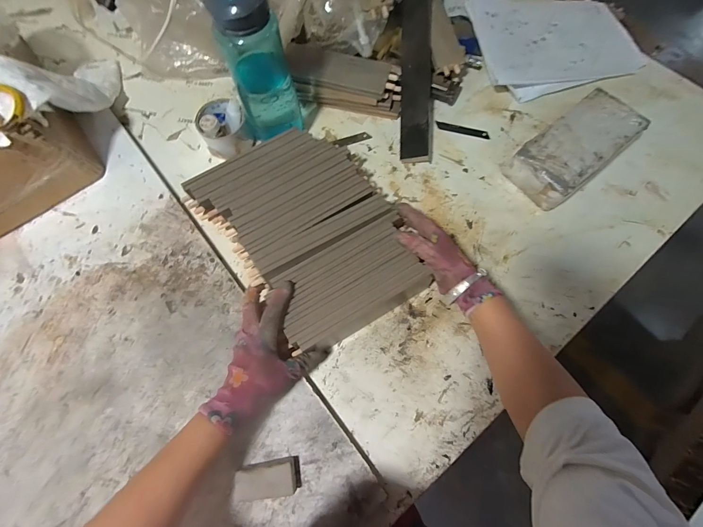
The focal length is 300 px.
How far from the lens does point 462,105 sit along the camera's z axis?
0.581 meters

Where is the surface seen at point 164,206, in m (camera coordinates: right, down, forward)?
(-0.313, -0.096, 0.511)

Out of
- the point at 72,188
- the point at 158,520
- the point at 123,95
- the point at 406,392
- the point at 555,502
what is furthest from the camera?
the point at 123,95

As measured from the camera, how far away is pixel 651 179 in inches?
21.03

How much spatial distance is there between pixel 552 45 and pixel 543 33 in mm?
32

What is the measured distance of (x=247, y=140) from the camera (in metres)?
0.534

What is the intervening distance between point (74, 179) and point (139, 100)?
20.8 cm

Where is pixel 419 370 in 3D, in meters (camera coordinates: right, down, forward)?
(0.097, 0.154, 0.436)

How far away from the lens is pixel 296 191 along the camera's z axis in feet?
1.510

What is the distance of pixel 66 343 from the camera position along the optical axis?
17.76 inches

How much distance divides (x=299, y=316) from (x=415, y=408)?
8.10 inches

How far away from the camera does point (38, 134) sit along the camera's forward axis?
1.390 ft

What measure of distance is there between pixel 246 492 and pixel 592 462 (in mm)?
364

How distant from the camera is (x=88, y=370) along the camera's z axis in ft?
1.433

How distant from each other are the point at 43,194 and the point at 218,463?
1.637ft

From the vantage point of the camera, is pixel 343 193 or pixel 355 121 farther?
pixel 355 121

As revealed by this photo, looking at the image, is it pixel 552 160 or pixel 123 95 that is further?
pixel 123 95

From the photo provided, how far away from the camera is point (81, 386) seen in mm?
431

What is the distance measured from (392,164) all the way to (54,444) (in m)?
0.651

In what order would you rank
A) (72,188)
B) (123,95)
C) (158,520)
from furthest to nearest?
(123,95)
(72,188)
(158,520)

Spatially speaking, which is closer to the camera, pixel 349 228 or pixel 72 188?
pixel 349 228

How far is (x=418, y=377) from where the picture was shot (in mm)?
433

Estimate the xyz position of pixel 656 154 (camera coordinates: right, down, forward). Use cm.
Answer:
(54.9, -19.7, 54.7)
